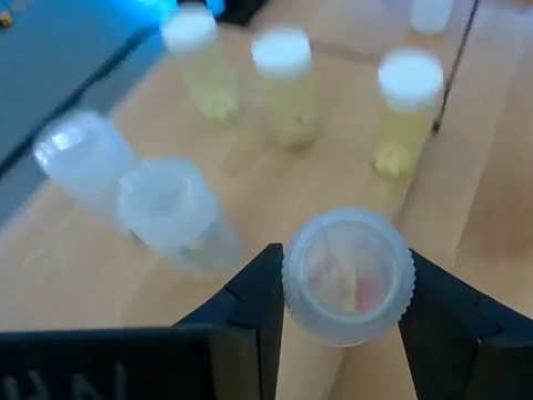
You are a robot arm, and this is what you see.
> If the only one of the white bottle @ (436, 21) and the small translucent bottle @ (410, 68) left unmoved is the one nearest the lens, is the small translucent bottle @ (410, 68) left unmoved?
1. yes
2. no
1. yes
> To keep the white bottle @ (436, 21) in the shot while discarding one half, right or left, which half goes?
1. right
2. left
2. left
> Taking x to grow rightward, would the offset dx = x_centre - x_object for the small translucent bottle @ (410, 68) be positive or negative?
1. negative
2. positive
1. negative
